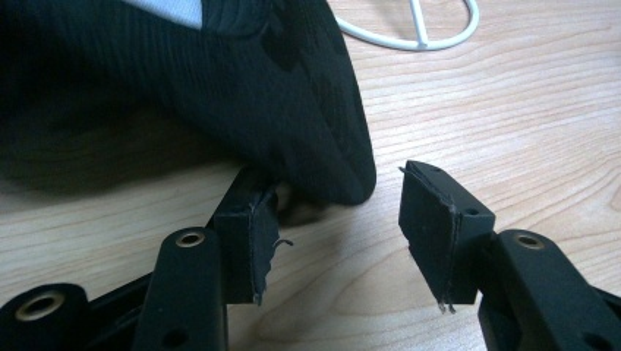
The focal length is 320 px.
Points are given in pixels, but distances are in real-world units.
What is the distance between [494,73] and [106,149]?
8.83 inches

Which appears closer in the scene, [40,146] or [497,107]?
[40,146]

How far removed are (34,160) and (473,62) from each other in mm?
243

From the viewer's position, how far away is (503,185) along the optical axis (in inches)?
6.14

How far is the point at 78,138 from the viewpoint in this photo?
138 millimetres

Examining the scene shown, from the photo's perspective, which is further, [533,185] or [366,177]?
[533,185]

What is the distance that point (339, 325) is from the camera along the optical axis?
0.369ft

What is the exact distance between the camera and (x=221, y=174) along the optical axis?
13.8cm

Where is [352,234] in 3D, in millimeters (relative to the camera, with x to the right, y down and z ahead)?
(17, 24, 132)

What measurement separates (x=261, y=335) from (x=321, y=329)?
0.021 m

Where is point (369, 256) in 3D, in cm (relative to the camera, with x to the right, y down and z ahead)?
(2.4, 3.3, 12.8)

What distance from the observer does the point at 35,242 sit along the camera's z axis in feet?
0.373

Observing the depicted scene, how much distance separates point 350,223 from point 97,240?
0.098 meters

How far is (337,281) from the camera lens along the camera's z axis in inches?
4.74

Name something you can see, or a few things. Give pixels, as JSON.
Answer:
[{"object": "black cap", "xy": [220, 94]}]

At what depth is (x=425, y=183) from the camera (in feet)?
0.289

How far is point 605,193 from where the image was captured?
16.2 centimetres

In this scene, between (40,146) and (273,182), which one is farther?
(40,146)
